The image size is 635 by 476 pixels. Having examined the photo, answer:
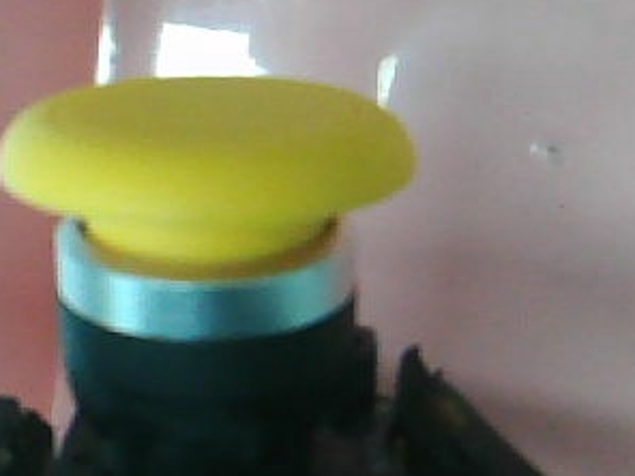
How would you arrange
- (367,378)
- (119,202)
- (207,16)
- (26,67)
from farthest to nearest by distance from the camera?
(207,16) → (26,67) → (367,378) → (119,202)

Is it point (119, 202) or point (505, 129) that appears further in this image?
point (505, 129)

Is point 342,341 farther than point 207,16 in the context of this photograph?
No

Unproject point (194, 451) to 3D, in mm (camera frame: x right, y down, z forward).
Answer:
(-11, 18, 91)

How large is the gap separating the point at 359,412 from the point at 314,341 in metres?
0.016

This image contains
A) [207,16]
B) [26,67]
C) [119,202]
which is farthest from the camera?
[207,16]

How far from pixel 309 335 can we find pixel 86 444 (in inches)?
0.95

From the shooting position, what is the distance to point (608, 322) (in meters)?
0.260

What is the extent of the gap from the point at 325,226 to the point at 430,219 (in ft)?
0.533

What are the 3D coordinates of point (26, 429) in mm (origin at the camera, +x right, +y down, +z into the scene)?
(-28, 18, 99)

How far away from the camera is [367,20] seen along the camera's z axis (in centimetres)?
24.5

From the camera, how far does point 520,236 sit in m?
0.255

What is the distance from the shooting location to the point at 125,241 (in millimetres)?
88

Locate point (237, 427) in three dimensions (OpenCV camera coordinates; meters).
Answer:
(-0.007, 0.016, 0.091)

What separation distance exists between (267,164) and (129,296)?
0.053ft

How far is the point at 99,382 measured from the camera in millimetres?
92

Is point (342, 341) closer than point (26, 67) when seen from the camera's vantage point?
Yes

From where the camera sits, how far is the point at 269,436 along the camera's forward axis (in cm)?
9.3

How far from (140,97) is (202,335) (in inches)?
1.06

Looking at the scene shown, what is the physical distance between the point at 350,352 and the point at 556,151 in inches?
6.41

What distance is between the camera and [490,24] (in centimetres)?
24.6

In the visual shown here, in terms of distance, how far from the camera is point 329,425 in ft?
0.334

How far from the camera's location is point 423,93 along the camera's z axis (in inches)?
9.79
